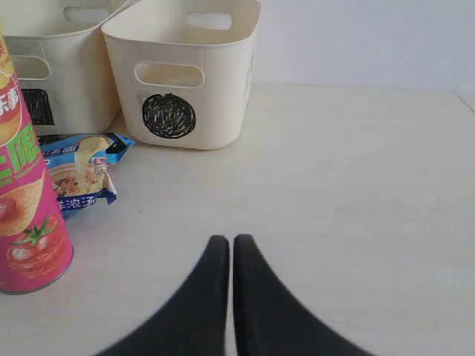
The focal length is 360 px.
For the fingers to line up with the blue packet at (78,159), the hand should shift 14.9 cm to the left.
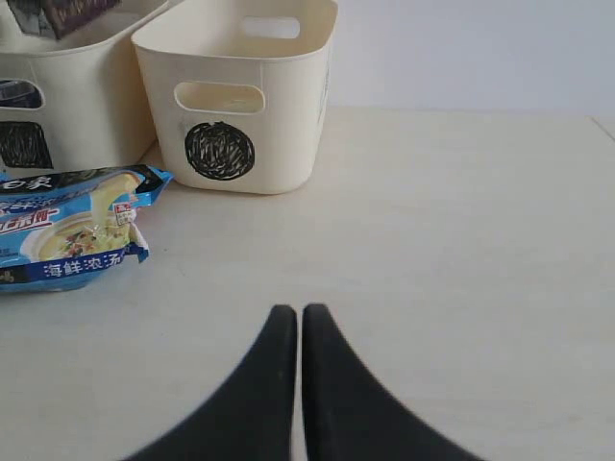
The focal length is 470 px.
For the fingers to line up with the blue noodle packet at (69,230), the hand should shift 16.9 cm to the left.
